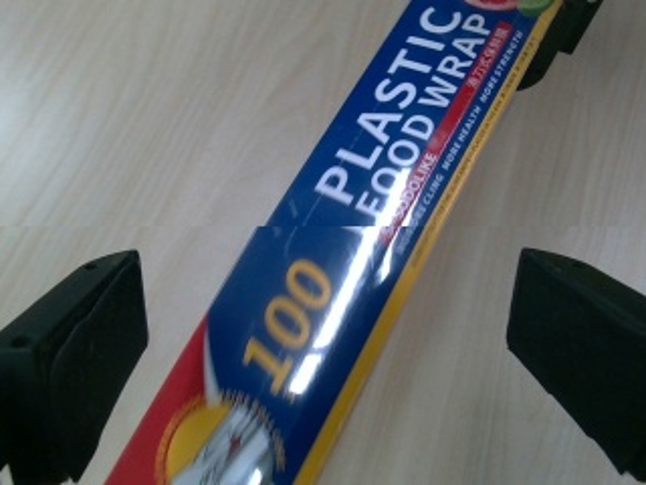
Depth estimate for pixel (396, 223), please.
[A] 13.7 centimetres
[B] 7.1 centimetres
[A]
Am I right that pixel (410, 362) is closer to the camera than pixel (586, 102), or not?
[A] No
[B] Yes
[B]
Now determine: pixel (194, 239) or pixel (366, 39), which is farther from the camera?
[A] pixel (366, 39)
[B] pixel (194, 239)
[A]
Give the depth of pixel (61, 49) relative to the camera.
[A] 55.3 centimetres
[B] 28.4 centimetres
[B]
Depth estimate for pixel (273, 192), please.
[A] 42.3 centimetres
[B] 15.2 centimetres
[C] 25.4 centimetres
[D] 70.6 centimetres
[C]
What is the Euclidean distance between pixel (396, 223) and pixel (586, 102)?
[A] 13.3 centimetres
[B] 21.0 centimetres
[B]
